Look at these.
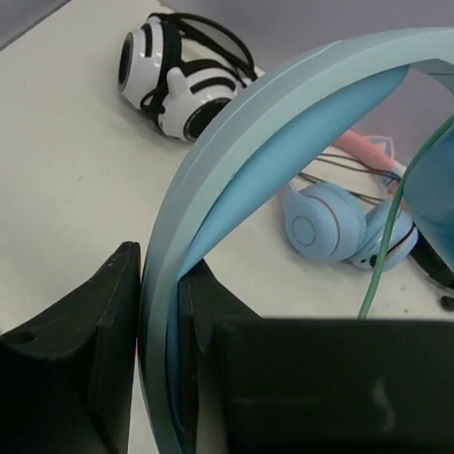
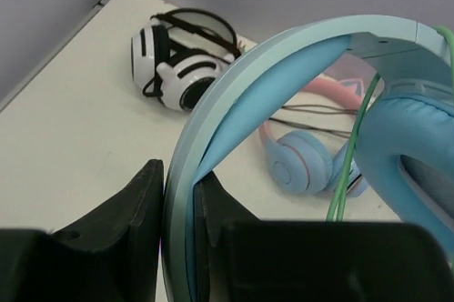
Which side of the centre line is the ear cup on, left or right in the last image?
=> right
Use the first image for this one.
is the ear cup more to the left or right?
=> right
